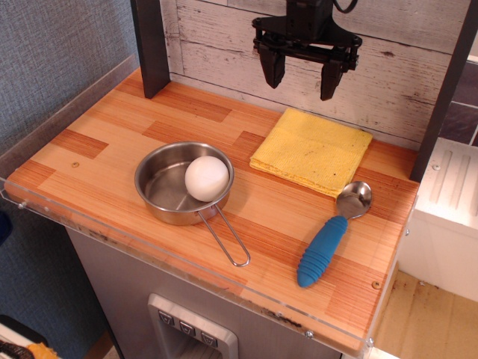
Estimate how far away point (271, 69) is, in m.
0.452
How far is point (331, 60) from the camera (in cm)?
41.2
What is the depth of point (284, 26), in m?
0.424
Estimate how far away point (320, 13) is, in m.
0.394
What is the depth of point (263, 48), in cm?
43.7
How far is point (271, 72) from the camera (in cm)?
45.5
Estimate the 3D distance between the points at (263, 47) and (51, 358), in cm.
31.6
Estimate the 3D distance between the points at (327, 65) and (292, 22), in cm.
5.0
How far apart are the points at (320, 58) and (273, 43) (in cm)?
4.9
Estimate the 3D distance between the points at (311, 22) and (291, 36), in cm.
2.6
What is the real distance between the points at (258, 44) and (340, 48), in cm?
8.2
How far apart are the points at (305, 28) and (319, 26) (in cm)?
1.4
